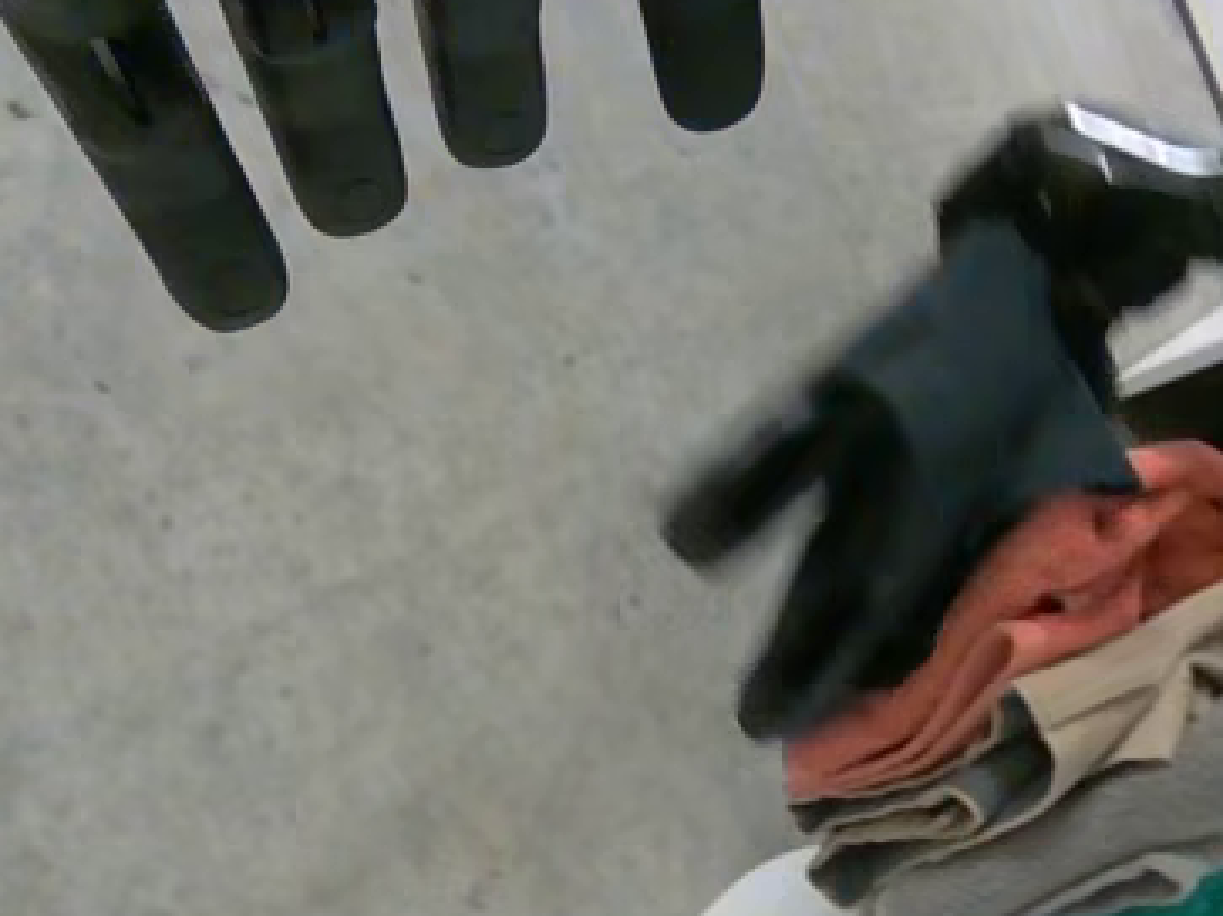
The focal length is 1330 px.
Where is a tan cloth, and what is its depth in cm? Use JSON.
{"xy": [1120, 702], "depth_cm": 53.1}
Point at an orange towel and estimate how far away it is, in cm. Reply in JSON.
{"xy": [1083, 567], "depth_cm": 53.3}
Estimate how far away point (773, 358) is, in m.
1.147
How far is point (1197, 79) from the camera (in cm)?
243.2
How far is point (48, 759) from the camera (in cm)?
60.9
